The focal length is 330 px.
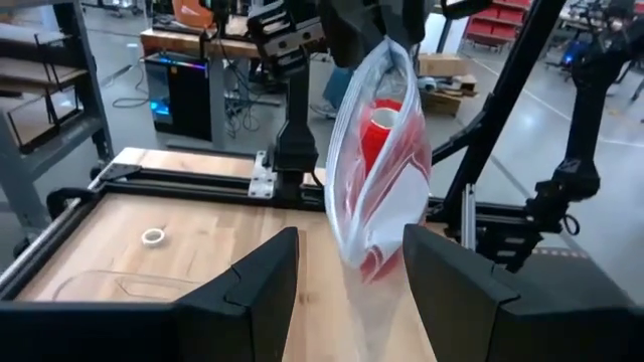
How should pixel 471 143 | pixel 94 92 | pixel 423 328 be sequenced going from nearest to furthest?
1. pixel 423 328
2. pixel 471 143
3. pixel 94 92

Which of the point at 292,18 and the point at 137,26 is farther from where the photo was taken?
the point at 137,26

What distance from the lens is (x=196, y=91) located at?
7.080ft

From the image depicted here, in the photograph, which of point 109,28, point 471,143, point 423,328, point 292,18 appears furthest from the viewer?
point 109,28

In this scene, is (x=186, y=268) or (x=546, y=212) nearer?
(x=186, y=268)

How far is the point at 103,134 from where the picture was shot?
1.696 metres

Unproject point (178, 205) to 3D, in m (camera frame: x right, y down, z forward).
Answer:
(-0.289, 0.043, 0.644)

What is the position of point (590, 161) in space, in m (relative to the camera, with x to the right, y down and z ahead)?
(0.553, -0.047, 0.670)

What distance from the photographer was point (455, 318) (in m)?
0.073

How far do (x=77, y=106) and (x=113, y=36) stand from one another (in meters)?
3.362

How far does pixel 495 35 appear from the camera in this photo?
521.1 cm

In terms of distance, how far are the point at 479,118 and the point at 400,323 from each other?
0.390 meters

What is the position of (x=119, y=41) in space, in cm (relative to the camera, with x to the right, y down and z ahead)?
(-256.6, -178.2, 403.3)

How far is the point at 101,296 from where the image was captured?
46.5 cm

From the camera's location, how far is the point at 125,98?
2.765 meters

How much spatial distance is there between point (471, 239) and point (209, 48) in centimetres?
175.5

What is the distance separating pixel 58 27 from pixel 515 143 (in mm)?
3334

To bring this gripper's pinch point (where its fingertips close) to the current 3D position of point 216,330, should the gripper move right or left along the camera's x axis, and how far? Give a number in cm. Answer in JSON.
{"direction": "left", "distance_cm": 2.4}

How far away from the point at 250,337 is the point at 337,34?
21.8 centimetres

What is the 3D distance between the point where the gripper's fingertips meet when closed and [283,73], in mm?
195

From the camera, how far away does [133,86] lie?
2.963 meters

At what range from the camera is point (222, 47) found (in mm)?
1853

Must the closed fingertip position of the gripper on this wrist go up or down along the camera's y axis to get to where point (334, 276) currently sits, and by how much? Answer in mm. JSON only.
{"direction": "down", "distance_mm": 138}

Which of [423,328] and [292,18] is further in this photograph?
[423,328]

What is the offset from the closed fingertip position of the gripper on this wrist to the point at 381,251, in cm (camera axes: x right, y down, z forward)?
(1.4, 1.0, 2.8)

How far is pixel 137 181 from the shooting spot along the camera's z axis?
2.185 feet

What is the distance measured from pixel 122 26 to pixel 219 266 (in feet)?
17.924
